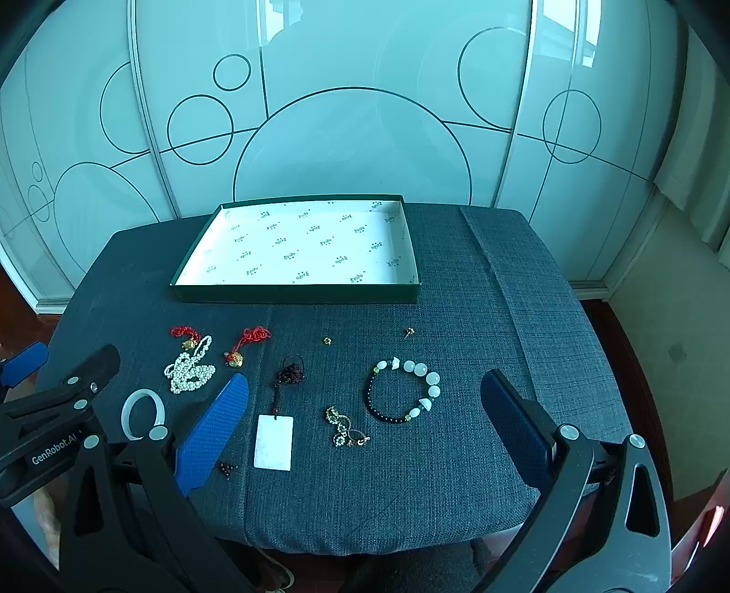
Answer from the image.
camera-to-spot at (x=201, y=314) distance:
329mm.
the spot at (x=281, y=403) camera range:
258mm.
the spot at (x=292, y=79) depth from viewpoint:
355mm.
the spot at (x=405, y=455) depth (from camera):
225mm.
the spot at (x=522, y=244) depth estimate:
434mm.
